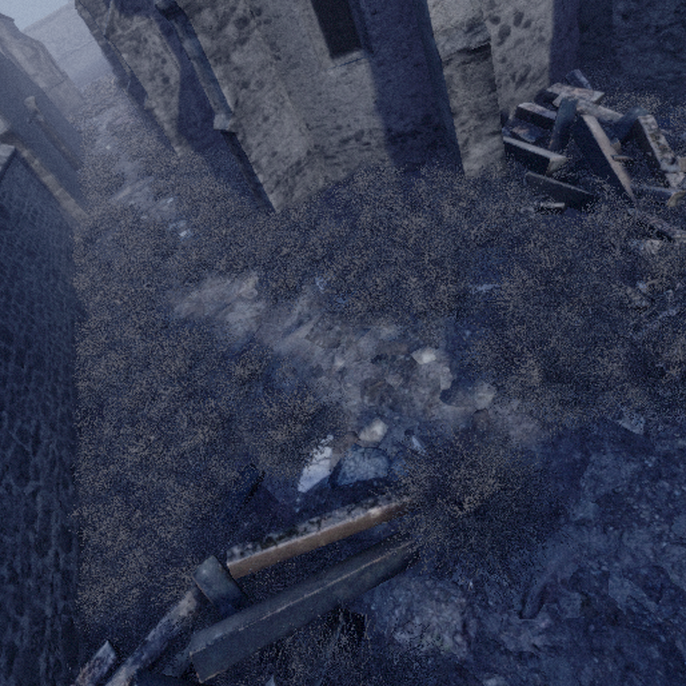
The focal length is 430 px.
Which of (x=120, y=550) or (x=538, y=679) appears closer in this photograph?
(x=538, y=679)

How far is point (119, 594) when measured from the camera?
14.5ft

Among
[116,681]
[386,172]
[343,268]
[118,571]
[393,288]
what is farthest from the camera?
[386,172]

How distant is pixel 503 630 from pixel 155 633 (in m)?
2.88

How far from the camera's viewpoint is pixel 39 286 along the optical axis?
7844 mm

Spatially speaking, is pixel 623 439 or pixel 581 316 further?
pixel 581 316

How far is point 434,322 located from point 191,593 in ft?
12.7

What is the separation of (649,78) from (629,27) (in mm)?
795

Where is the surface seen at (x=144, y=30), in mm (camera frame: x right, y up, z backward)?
(-5356, 8471, -10584)

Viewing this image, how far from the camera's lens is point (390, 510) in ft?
13.3

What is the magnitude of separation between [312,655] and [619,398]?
342 cm

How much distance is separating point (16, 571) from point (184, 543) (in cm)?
151

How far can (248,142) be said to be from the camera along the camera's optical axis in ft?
23.6

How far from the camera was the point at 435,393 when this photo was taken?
190 inches

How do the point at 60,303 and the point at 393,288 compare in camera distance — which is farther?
the point at 60,303

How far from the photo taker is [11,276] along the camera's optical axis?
7.07m

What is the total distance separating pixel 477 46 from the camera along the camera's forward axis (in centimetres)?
516

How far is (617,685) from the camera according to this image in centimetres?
305

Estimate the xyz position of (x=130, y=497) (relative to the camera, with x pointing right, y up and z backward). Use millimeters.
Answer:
(-2508, -1789, -5005)

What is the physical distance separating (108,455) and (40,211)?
27.3 ft

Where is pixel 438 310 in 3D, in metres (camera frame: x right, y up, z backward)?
(1.18, 0.43, -5.42)

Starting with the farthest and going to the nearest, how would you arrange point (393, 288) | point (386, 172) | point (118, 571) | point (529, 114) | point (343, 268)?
point (386, 172) > point (529, 114) > point (343, 268) > point (393, 288) > point (118, 571)

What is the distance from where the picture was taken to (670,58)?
6.06m
